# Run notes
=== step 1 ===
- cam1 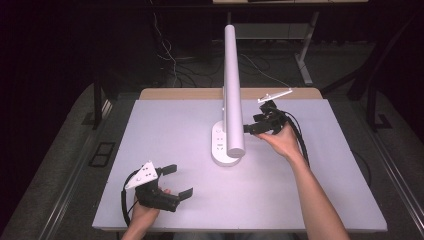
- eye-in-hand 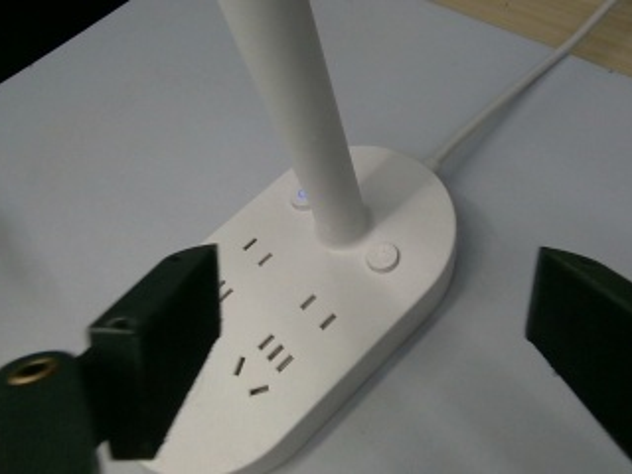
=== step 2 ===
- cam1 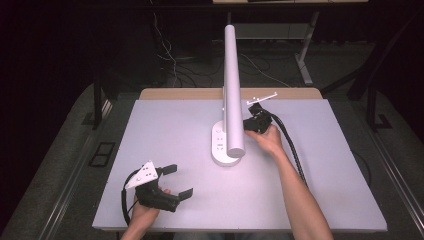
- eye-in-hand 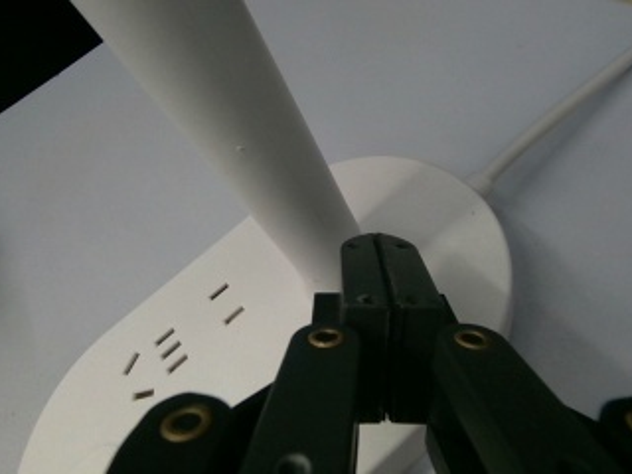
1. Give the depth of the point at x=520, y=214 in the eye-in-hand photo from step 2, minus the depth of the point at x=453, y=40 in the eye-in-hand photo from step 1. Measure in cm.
-12.2
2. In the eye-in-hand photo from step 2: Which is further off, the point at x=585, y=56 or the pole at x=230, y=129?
point at x=585, y=56
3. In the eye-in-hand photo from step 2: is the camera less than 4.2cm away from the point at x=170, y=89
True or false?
false
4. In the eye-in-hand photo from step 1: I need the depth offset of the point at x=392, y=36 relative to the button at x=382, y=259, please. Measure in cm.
11.9
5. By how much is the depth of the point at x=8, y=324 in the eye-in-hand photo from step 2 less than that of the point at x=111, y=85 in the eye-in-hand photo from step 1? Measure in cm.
12.9
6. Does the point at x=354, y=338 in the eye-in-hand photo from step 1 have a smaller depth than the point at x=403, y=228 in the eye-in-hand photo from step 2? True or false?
false
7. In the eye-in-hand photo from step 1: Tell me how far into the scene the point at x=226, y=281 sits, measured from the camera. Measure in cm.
20.1
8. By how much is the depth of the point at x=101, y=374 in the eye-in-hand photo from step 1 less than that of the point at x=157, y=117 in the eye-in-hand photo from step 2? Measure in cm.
22.4
